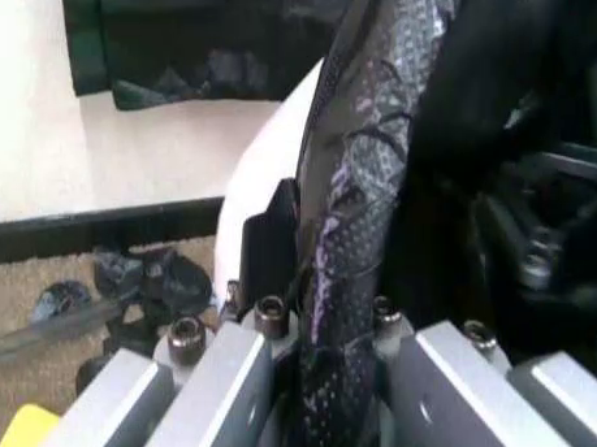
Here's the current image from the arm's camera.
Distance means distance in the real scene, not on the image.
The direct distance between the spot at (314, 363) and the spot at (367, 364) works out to 1.1 centimetres.
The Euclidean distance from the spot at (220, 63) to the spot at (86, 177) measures 19.0 centimetres.
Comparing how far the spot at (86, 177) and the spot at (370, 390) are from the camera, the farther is the spot at (86, 177).
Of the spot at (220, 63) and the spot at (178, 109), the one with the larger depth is the spot at (178, 109).
